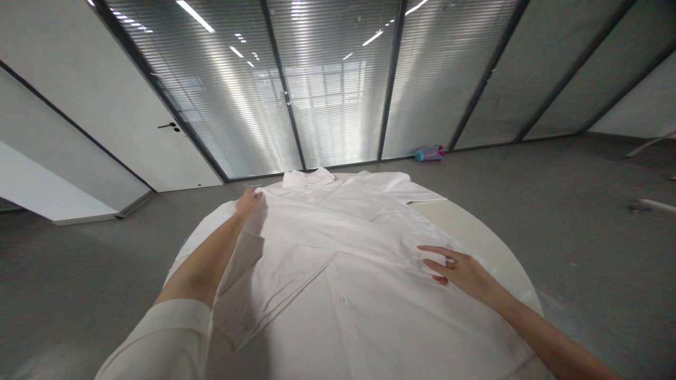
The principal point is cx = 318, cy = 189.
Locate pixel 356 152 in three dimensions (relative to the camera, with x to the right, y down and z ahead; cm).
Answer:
(133.3, -175.0, 588.2)

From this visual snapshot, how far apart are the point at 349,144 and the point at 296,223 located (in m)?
6.082

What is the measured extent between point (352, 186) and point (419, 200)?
219 mm

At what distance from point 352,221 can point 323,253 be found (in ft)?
0.451

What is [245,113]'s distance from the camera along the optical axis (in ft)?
10.249

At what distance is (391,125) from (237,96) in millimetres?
2705

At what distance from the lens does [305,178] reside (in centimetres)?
66.5

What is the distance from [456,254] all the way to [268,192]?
0.550m

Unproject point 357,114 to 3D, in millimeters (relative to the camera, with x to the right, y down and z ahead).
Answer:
(1627, -4158, 6924)

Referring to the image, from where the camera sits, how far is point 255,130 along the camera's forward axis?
3.381 m

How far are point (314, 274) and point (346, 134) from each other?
688.2 centimetres

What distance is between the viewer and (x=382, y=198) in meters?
0.544

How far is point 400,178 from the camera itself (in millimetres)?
648

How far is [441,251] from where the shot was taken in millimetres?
323

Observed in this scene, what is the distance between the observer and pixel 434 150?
2179mm

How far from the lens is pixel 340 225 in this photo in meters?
0.455

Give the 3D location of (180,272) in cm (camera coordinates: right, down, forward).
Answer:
(-22.1, 17.4, 26.7)

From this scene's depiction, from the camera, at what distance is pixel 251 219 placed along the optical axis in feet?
1.612
